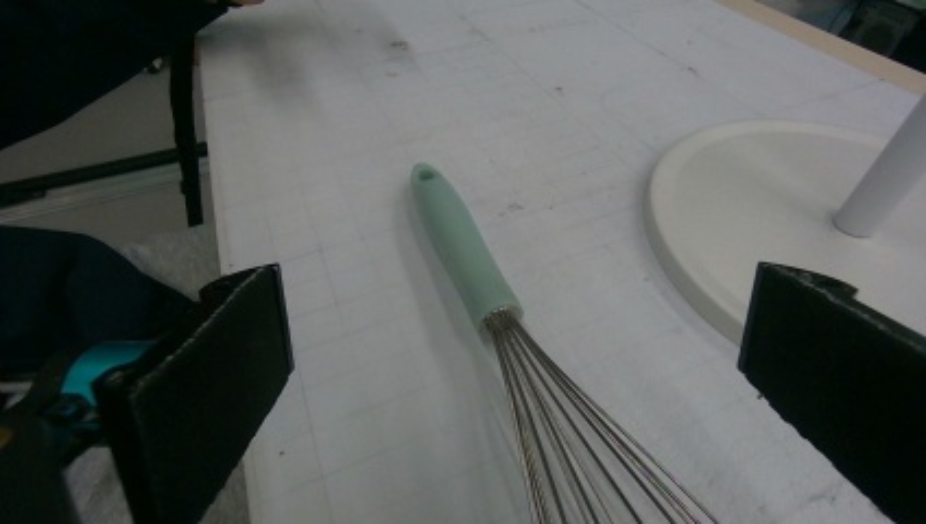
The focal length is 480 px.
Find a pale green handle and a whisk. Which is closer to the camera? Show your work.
Pale green handle: pixel (483, 289), depth ≈ 20.2 cm
Whisk: pixel (597, 481), depth ≈ 17.4 cm
Comparison: 17.4 < 20.2
Answer: whisk
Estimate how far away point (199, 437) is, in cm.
6.5
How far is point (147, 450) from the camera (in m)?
0.055
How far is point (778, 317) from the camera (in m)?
0.084
